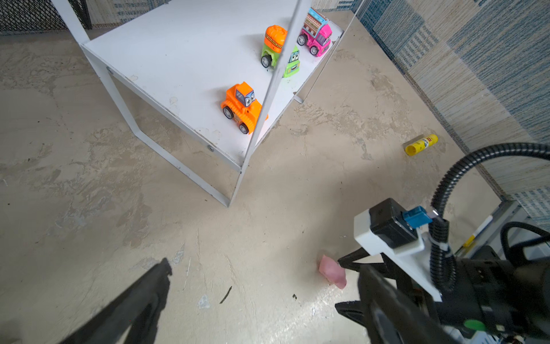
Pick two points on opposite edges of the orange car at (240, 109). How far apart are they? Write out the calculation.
Physical size ≈ 3.0 cm
Opposite edges: (232, 119), (254, 96)
Size in pixels = sqrt((254 - 232)^2 + (119 - 96)^2) = 32 px
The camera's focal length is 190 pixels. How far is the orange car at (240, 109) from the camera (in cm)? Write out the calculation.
Depth = focal length * physical size / size in pixels = 190 * 3.0 / 32 = 17.8 cm
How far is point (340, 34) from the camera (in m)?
0.31
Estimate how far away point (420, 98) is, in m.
0.62
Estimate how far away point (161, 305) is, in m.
0.09
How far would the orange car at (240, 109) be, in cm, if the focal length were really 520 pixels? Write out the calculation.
Depth = focal length * physical size / size in pixels = 520 * 3.0 / 32 = 48.8 cm
